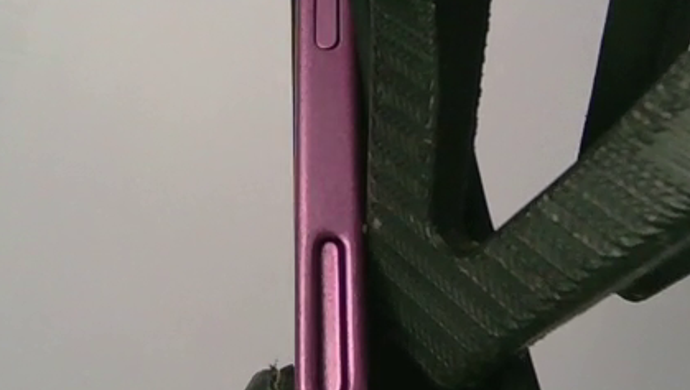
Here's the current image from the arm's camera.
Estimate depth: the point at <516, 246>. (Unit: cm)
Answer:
approximately 6.3 cm
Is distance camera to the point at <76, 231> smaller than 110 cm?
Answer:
yes
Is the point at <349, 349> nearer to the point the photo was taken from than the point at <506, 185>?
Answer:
yes
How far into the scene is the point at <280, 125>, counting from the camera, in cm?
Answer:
approximately 48.9 cm
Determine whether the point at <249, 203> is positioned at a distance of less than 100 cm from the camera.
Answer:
yes
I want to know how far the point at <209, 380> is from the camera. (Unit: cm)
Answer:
approximately 54.5 cm
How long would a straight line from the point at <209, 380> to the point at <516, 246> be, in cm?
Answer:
approximately 51.4 cm
